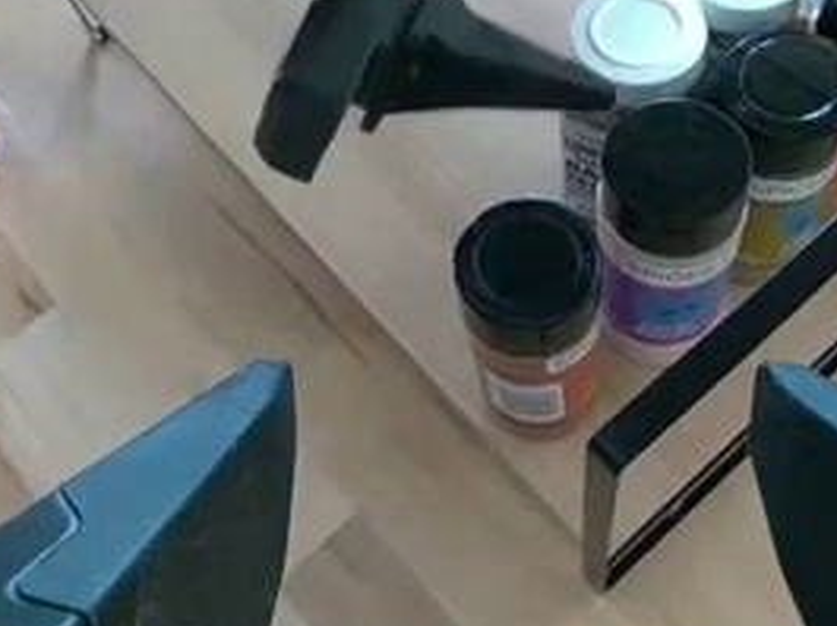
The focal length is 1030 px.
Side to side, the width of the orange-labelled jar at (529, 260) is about 3.8 cm.
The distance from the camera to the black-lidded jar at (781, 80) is 32.4 cm.
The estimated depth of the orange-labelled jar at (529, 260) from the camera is 30.6 cm.
